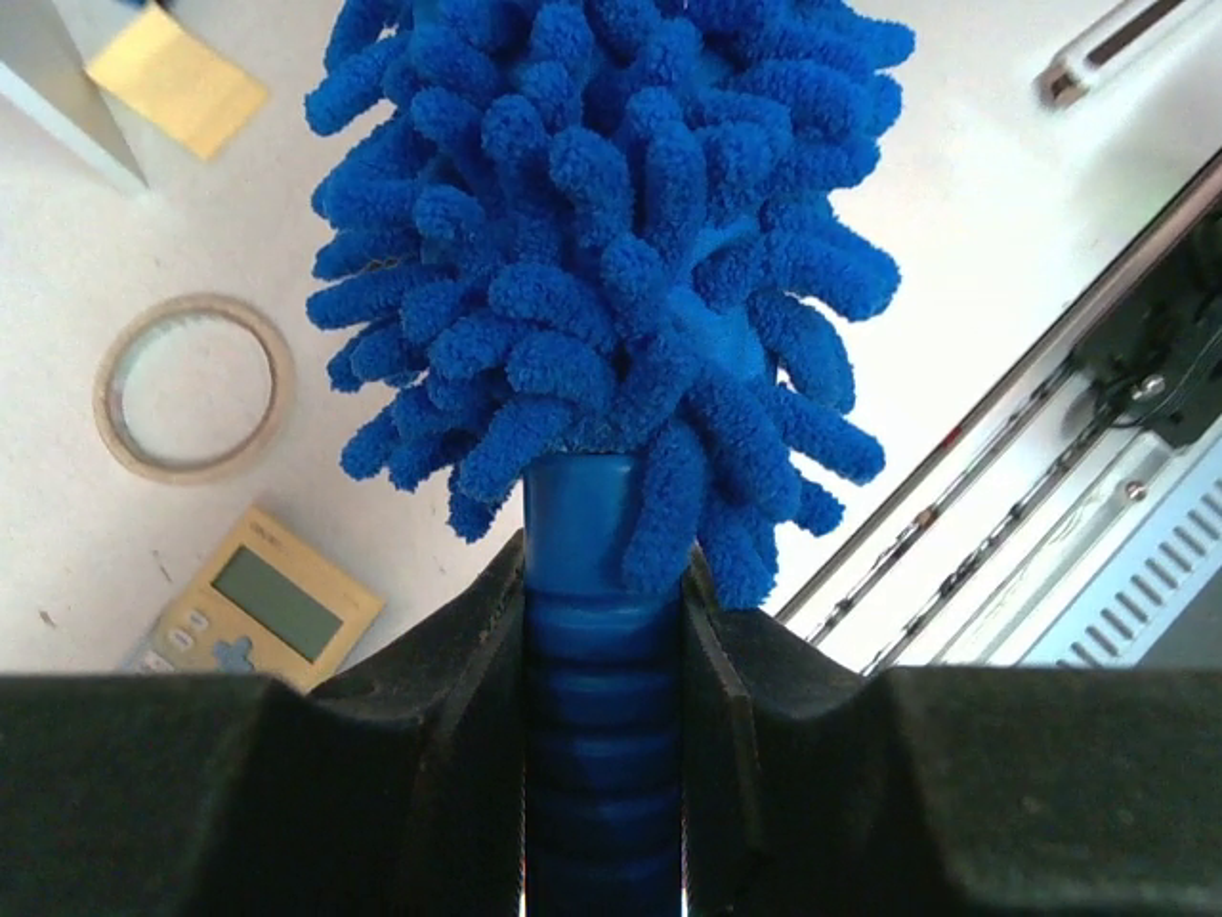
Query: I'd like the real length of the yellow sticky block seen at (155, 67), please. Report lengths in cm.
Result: 7.7 cm
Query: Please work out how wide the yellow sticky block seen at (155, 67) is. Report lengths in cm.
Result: 5.0 cm
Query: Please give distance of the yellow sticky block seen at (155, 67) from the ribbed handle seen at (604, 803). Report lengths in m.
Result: 0.442 m
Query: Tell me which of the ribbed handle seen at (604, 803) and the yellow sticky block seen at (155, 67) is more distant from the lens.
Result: the yellow sticky block
